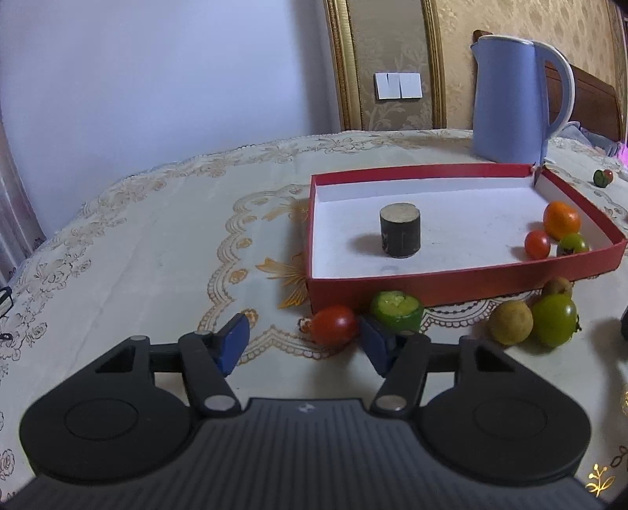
1. How far does the spot at (554, 269) lie from the point of view of this shot?
(A) 2.0 cm (B) 16.0 cm (C) 4.0 cm (D) 8.0 cm
B
2. The spot at (554, 196) and the spot at (131, 300): which one is nearer to the camera?
(A) the spot at (131, 300) (B) the spot at (554, 196)
A
3. Estimate the camera's range to the spot at (523, 75).
(A) 66.9 cm (B) 31.0 cm
B
4. Need the farther of the spot at (255, 276) and the spot at (83, 241) from the camera.
(A) the spot at (83, 241) (B) the spot at (255, 276)
A
5. What's the z-distance of the spot at (232, 189) from the camera?
(A) 42.2 cm (B) 151.5 cm (C) 79.9 cm (D) 22.2 cm
A
6. The spot at (554, 196) to the spot at (523, 75), how far?
(A) 21.7 cm (B) 61.7 cm (C) 36.6 cm
A
